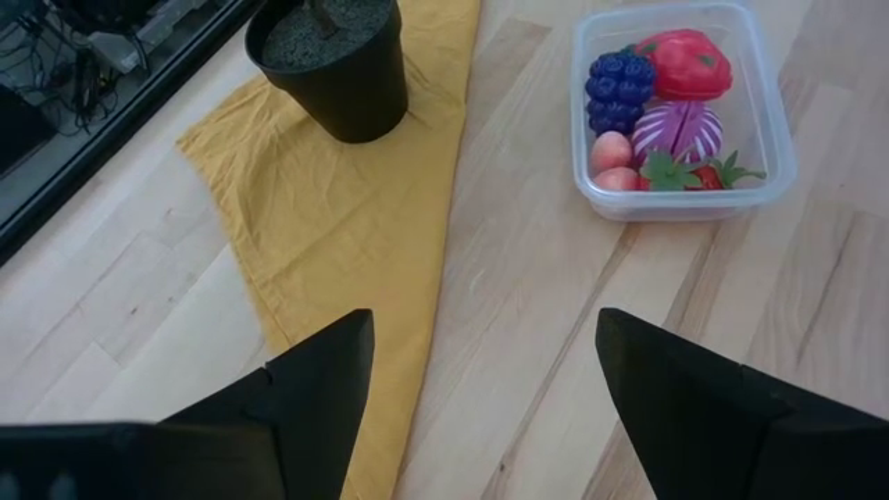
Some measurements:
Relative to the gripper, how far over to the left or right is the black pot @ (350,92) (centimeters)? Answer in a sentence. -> I need to move sideways to line up with the black pot @ (350,92), and the move is 8.4 centimeters to the left.
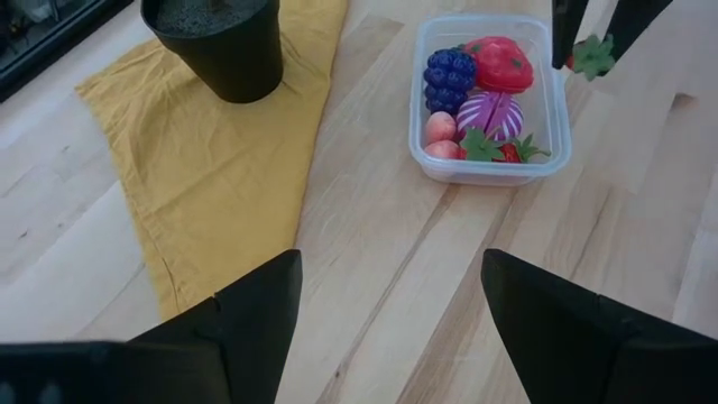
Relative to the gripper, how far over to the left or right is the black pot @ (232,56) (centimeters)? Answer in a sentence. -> I need to move sideways to line up with the black pot @ (232,56), and the move is 12.5 centimeters to the left.
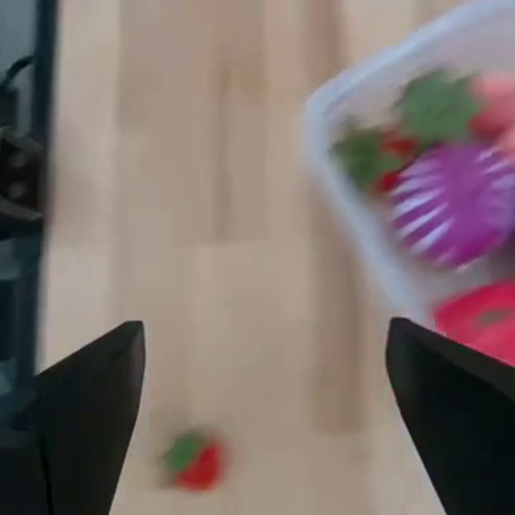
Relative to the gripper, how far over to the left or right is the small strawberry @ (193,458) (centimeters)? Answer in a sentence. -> I need to move sideways to line up with the small strawberry @ (193,458), and the move is 2.3 centimeters to the left.
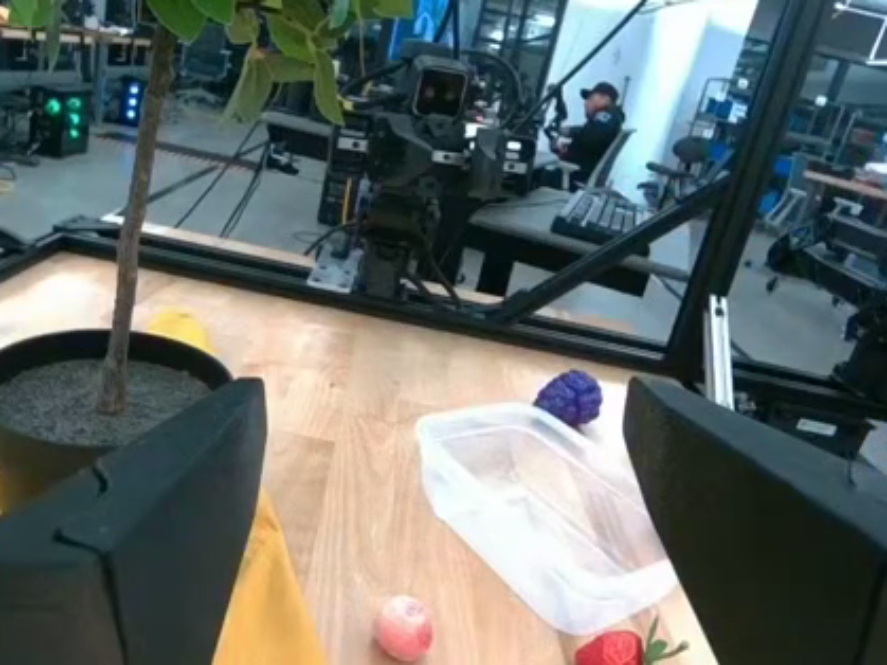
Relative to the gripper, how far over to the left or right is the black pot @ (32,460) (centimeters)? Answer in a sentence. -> I need to move sideways to line up with the black pot @ (32,460), and the move is 15.8 centimeters to the left.
